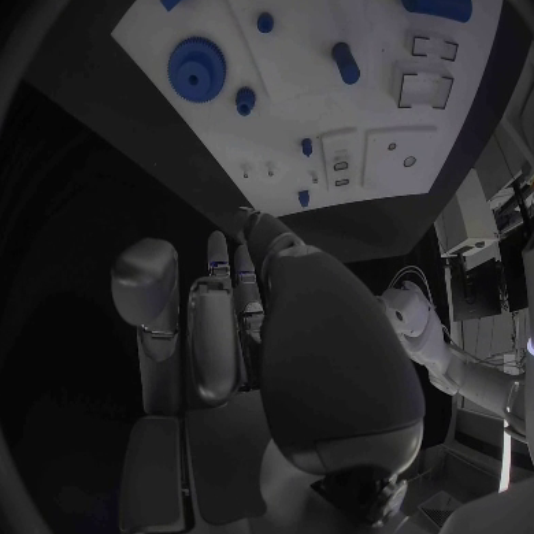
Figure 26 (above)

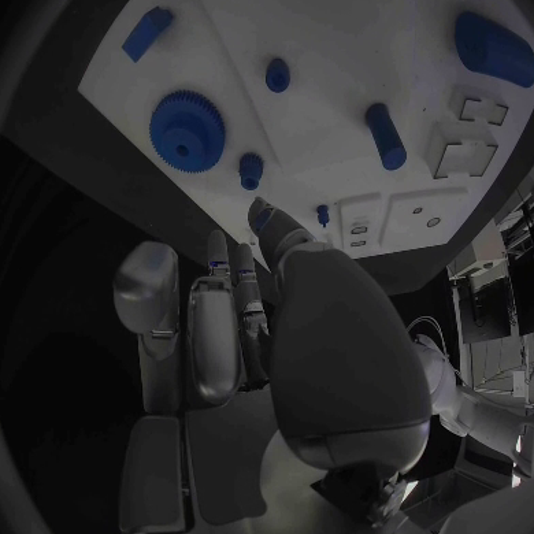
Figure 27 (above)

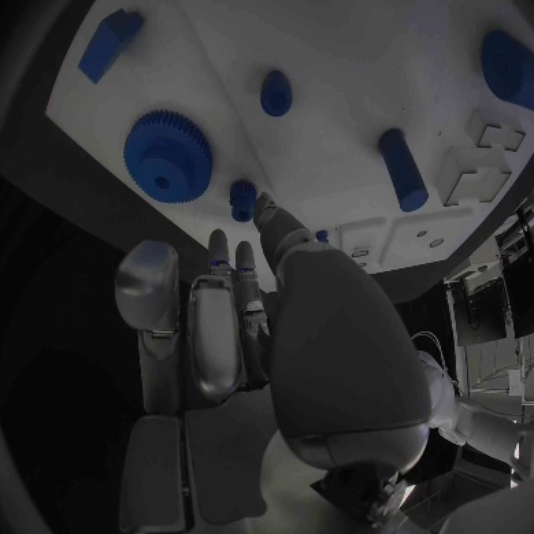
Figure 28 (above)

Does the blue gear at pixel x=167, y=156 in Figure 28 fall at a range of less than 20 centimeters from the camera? yes
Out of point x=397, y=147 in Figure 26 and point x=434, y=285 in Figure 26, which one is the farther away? point x=434, y=285 in Figure 26
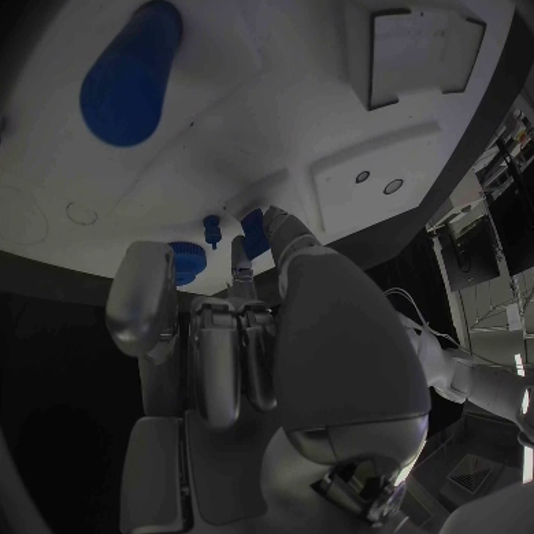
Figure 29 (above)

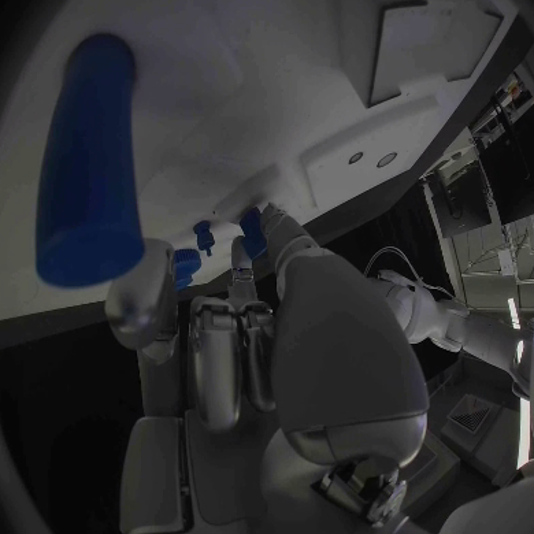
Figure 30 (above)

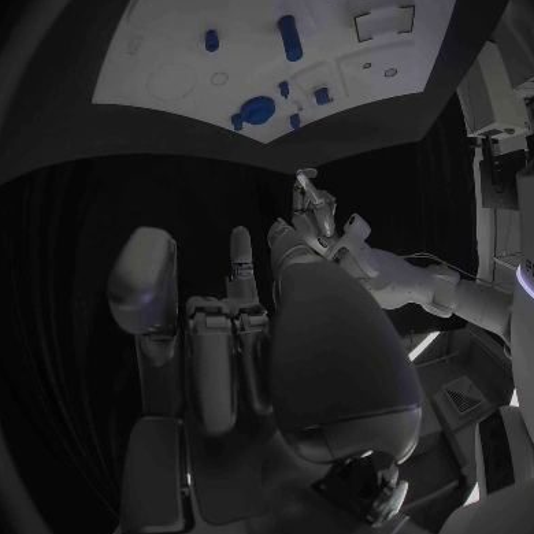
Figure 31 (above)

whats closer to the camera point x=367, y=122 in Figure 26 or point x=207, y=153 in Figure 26 point x=367, y=122 in Figure 26
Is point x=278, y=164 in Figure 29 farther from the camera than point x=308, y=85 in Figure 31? no
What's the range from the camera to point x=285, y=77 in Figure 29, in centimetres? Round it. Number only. 7
